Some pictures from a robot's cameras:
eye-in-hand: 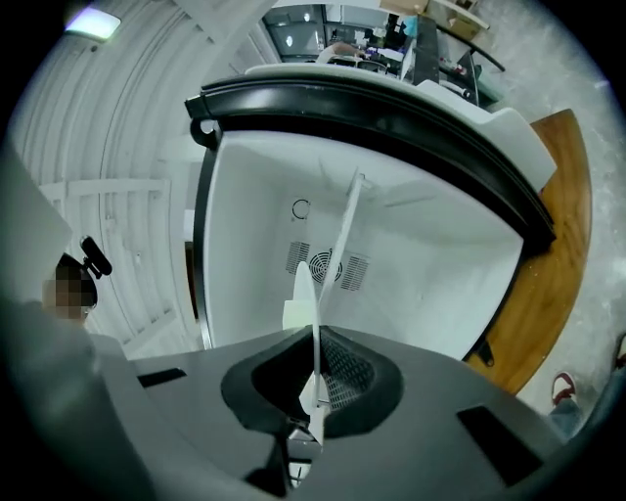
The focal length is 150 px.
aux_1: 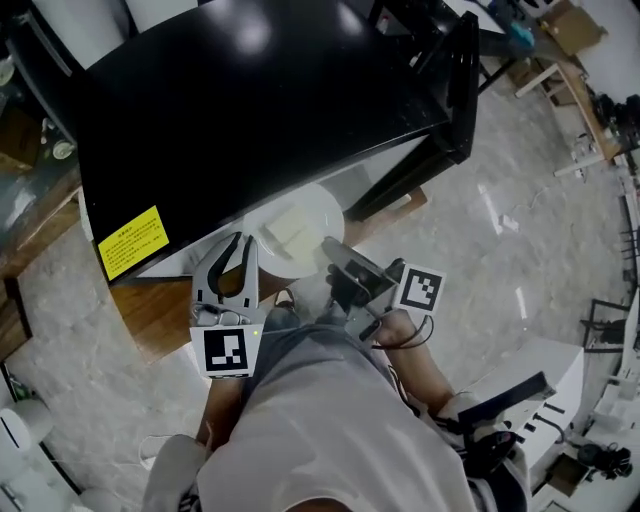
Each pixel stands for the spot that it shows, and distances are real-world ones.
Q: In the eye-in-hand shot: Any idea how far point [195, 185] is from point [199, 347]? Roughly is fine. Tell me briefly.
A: I'd say 3.7m.
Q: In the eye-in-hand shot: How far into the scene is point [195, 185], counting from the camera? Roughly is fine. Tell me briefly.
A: 2.0m or so.
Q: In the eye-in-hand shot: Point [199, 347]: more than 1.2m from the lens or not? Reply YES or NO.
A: YES.
